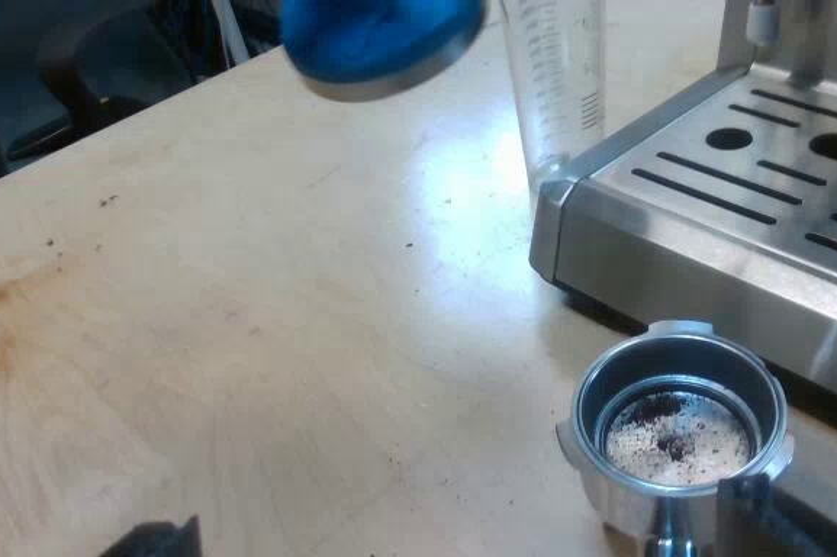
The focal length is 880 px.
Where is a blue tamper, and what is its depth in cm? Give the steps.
Location: (383, 42)
Opposite edges: (285, 50), (466, 50)
Size in the image = 466 - 285 = 181 px
Actual size ≈ 4.3 cm
Distance = focal length · actual size / size in the image = 880 · 4.3 / 181 = 20.9 cm
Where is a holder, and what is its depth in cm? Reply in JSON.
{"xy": [681, 430], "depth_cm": 27.3}
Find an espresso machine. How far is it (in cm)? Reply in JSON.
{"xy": [739, 234], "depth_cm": 32.1}
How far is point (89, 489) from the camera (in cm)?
36.6
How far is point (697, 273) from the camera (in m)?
0.32
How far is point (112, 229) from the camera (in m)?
0.52
